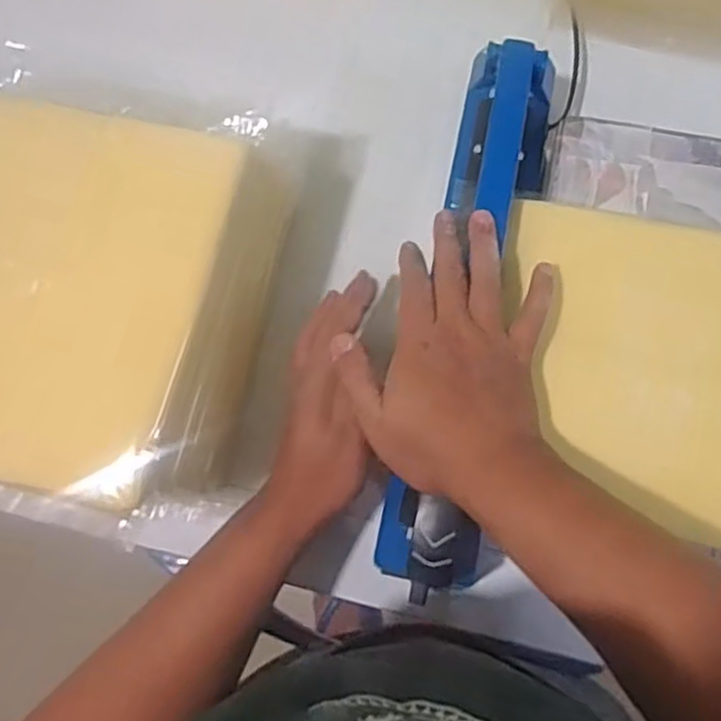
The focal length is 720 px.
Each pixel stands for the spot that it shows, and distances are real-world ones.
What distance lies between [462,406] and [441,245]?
10.8 centimetres

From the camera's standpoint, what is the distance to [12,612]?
1897 mm

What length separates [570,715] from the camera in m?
0.356

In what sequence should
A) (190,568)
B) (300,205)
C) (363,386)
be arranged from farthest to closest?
(300,205), (190,568), (363,386)

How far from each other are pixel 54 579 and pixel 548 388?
1780 millimetres

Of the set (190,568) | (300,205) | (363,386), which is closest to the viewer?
(363,386)

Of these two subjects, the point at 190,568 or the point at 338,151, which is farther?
the point at 338,151

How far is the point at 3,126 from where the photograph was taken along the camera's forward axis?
46.8 cm

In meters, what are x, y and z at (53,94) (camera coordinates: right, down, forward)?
(-0.213, -0.187, 0.494)

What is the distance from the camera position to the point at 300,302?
0.591 m

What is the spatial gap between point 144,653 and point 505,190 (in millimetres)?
354

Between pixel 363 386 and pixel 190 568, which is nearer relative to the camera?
pixel 363 386

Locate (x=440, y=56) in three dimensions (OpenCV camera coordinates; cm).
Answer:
(7.4, -28.2, 62.6)

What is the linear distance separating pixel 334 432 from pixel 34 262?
226 mm

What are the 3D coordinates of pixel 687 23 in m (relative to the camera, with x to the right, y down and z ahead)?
(0.270, -0.278, 0.542)

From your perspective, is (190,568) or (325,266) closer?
(190,568)

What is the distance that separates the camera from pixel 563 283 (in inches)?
18.76

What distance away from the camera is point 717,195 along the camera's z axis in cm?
48.8

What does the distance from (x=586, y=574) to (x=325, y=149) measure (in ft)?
1.298

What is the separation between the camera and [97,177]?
1.593 feet

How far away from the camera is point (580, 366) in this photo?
1.527ft

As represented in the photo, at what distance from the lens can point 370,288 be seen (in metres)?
0.519

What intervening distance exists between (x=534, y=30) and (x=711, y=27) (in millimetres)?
152
